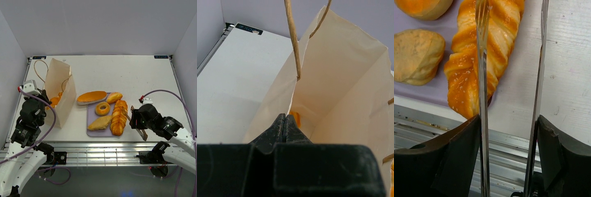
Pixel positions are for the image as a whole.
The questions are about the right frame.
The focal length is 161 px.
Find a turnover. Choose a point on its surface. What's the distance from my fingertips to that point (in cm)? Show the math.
Where the fingertips would meet: pixel (509, 118), depth: about 14.9 cm
Turnover: pixel (415, 55), depth: about 21.1 cm
Forward = object depth - fingertip depth = 21.1 - 14.9 = 6.2 cm
Right of the fingertips: about -12.7 cm
Down from the fingertips: about -7.7 cm
Straight-line distance = sqrt(forward^2 + right^2 + down^2) = sqrt(6.2^2 + (-12.7)^2 + (-7.7)^2) = 16.1 cm
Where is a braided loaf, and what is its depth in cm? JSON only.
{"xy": [496, 51], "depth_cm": 19.1}
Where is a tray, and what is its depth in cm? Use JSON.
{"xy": [401, 94], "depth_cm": 29.8}
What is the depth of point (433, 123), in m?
0.307
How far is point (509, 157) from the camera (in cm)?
28.5
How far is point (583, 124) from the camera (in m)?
0.240
